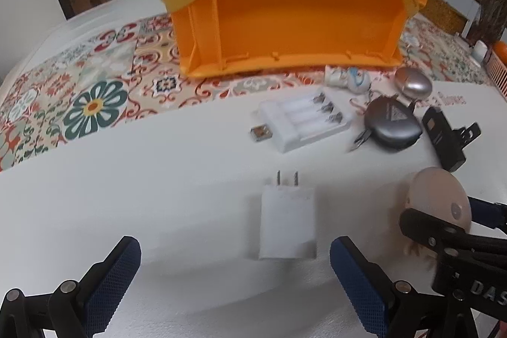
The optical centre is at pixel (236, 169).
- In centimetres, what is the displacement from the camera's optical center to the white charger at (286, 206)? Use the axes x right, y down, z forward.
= (3.2, 2.1, 14.0)
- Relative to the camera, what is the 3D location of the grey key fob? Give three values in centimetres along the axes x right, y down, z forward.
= (13.7, -4.5, 16.6)
